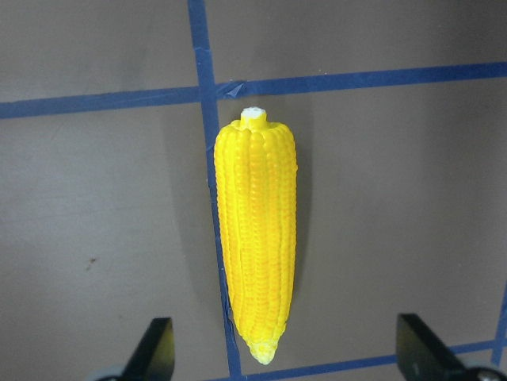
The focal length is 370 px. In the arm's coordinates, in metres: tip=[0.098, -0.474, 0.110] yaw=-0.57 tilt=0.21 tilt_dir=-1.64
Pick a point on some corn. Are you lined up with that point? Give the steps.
Corn: pixel (255, 239)
Spot straight below the gripper: (264, 257)
Offset right in the image ≈ -0.005 m
Offset up in the image ≈ 0.012 m
Image right, in the arm's axes = (cos(yaw), sin(yaw)) = (cos(-0.57), sin(-0.57)) = (0.842, -0.540)
Image up, in the arm's axes = (-sin(yaw), cos(yaw)) = (0.540, 0.842)
Move = offset right · image right + offset up · image up = -0.005 · (0.842, -0.540) + 0.012 · (0.540, 0.842) = (0.002, 0.013) m
Target = tip + move = (0.098, -0.474) + (0.002, 0.013) = (0.100, -0.461) m
Length of the move = √(0.002² + 0.013²) = 0.013 m
Lined up (within 0.02 m)? 0.013 < 0.02, so yes
